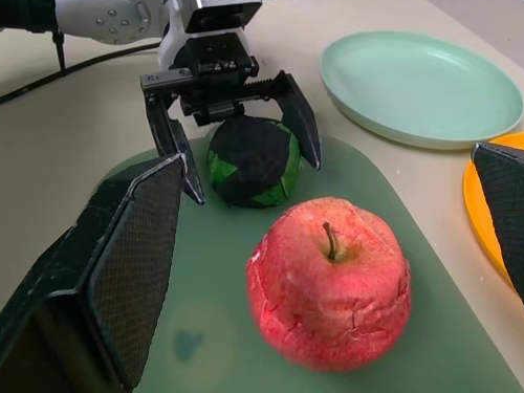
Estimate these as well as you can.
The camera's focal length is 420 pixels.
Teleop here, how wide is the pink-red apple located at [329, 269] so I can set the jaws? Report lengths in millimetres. 72
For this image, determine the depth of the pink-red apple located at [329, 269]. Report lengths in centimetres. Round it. 17
